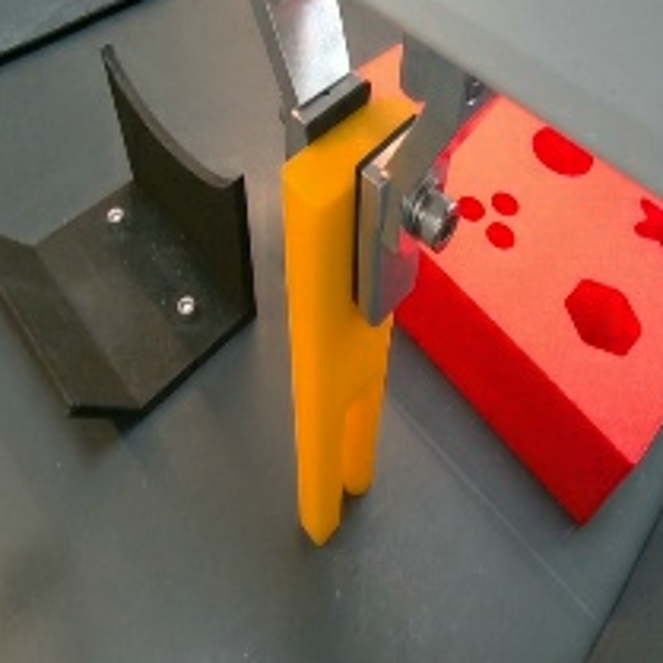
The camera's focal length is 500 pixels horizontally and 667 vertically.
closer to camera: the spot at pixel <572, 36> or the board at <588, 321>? Going with the spot at pixel <572, 36>.
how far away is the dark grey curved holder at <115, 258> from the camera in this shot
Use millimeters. It's 297 mm away.
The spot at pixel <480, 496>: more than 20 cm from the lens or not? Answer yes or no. Yes.
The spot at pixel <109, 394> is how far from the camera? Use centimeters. I'd estimate 24.0 cm.
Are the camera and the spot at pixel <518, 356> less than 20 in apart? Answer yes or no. Yes.
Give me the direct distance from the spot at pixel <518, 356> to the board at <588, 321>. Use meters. About 0.053 m, straight-line.
